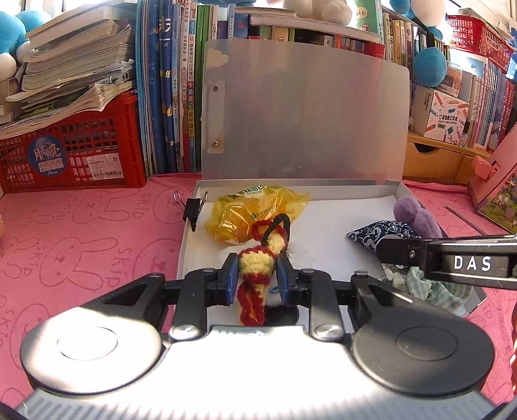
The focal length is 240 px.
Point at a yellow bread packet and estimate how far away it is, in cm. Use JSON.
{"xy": [234, 215], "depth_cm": 21.7}
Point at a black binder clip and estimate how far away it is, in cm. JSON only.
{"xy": [193, 207], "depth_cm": 24.1}
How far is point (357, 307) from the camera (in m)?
0.08
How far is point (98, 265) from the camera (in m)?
0.21
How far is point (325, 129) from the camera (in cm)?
32.6
